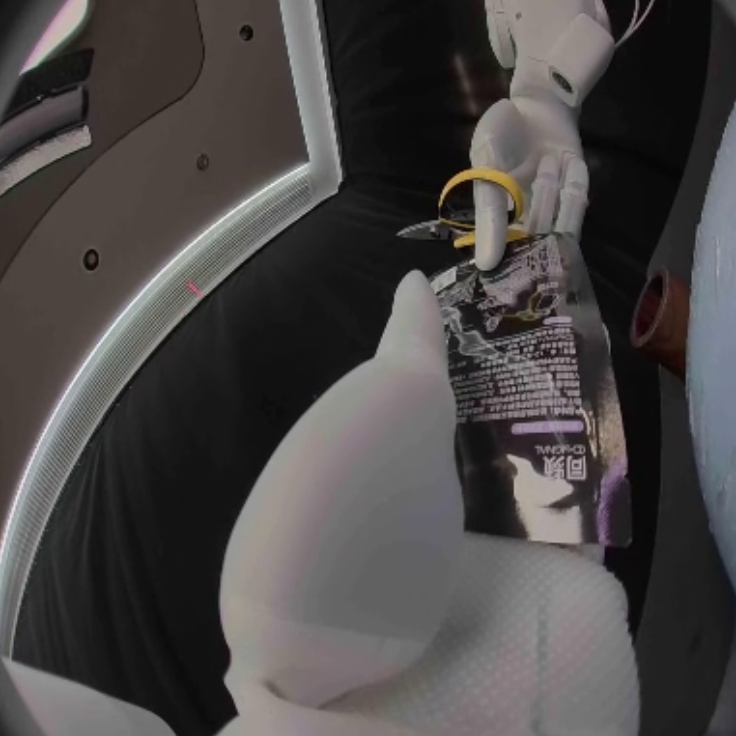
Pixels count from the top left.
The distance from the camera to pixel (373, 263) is 1028 millimetres.
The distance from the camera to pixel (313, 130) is 1187 millimetres.
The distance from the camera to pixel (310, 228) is 1283 millimetres.
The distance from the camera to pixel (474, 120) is 837 millimetres.
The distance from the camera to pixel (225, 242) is 1119 millimetres.
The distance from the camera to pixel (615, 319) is 631 millimetres.
